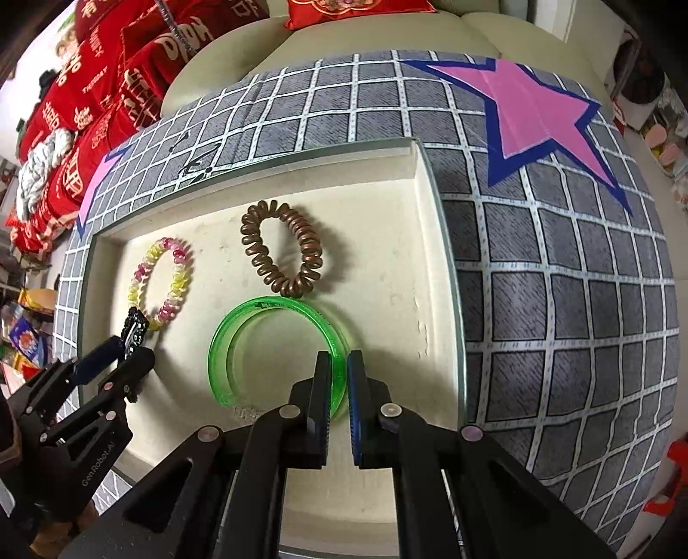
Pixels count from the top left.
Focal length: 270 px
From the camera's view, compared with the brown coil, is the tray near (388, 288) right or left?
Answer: Right
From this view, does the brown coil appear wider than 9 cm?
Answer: No
